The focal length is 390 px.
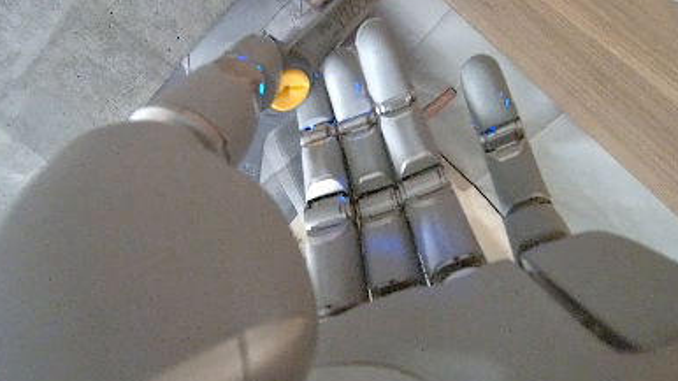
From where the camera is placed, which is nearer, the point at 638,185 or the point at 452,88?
the point at 638,185

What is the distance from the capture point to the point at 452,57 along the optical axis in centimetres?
57.6

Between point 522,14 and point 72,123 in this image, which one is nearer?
point 522,14

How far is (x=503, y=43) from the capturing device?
494 millimetres

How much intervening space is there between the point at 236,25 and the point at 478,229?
2.030 ft

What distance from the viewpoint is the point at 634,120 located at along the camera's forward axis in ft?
1.149

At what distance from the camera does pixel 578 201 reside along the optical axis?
0.443m

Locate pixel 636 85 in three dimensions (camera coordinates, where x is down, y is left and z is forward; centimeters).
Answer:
(-7.8, -23.9, 31.5)

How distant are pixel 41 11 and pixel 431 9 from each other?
0.709m

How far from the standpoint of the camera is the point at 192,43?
91.7 cm

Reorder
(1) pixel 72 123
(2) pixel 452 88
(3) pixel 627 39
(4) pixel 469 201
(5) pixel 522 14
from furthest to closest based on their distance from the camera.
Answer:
(1) pixel 72 123
(2) pixel 452 88
(4) pixel 469 201
(5) pixel 522 14
(3) pixel 627 39

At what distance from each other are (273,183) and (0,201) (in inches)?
32.27

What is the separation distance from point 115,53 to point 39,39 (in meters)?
0.132

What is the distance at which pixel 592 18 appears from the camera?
306 millimetres

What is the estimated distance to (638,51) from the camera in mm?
288

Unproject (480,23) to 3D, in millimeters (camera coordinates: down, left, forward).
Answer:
(-201, -185, 511)

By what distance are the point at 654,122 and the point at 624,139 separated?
0.211 ft

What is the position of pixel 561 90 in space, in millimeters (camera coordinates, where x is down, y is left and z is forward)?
(-103, -248, 436)

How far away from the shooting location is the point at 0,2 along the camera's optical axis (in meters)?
0.682

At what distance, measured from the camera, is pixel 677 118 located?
299 mm

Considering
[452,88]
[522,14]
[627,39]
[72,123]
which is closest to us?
[627,39]

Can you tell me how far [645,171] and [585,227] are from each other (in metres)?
0.076

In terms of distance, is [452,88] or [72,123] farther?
[72,123]
